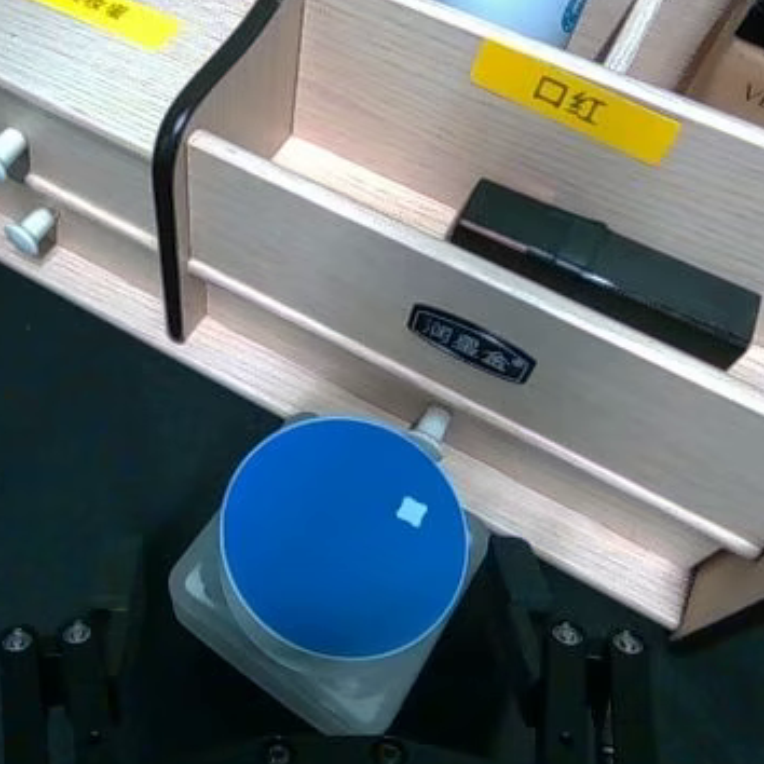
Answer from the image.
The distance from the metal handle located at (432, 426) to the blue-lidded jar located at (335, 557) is 6.3 centimeters.
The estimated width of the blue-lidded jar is 5.3 centimeters.
